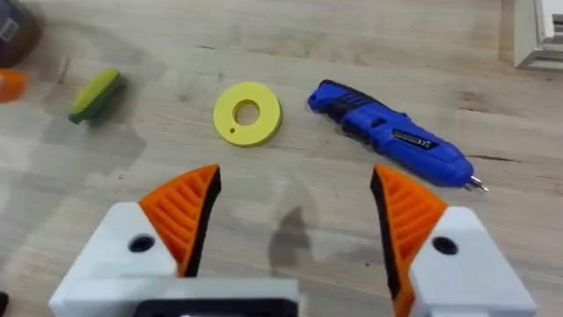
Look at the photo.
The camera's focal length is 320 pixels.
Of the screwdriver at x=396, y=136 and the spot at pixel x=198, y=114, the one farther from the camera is the spot at pixel x=198, y=114.
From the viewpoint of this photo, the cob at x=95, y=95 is 17.4 inches away.
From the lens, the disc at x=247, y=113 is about 17.3 inches away.
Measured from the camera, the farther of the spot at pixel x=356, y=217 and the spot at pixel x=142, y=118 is the spot at pixel x=142, y=118.
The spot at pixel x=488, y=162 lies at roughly 15.5 inches from the camera.
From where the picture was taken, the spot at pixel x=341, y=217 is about 15.5 inches away.
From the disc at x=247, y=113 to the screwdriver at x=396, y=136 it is 7.7 inches.
